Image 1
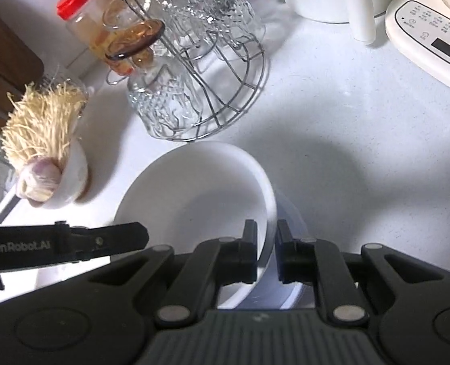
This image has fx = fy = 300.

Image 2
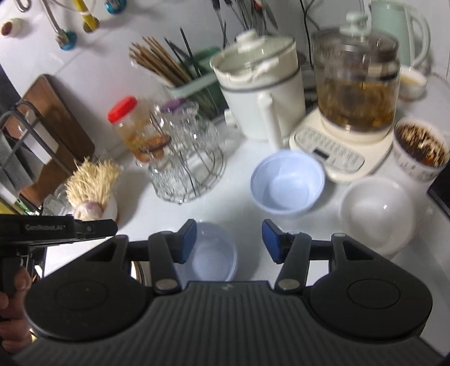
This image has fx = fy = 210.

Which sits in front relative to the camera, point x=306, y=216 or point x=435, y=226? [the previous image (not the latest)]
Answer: point x=435, y=226
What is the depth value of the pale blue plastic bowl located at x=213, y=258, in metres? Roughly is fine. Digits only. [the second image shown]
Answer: 0.31
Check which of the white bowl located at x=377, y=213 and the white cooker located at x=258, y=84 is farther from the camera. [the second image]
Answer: white cooker
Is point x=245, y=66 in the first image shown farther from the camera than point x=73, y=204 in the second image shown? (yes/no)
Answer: No
